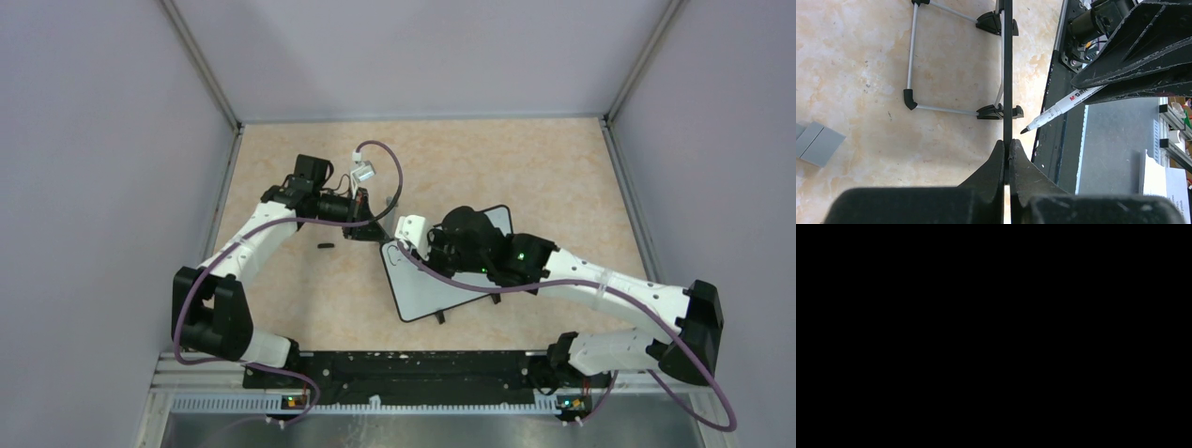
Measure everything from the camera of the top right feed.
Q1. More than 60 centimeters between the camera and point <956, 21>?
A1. no

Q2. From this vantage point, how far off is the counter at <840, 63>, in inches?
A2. The counter at <840, 63> sits about 10.6 inches away.

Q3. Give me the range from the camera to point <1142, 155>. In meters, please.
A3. The depth is 0.648 meters.

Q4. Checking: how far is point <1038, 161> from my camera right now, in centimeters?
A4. Point <1038, 161> sits about 41.3 centimeters away.

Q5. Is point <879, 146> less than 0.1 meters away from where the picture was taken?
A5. no

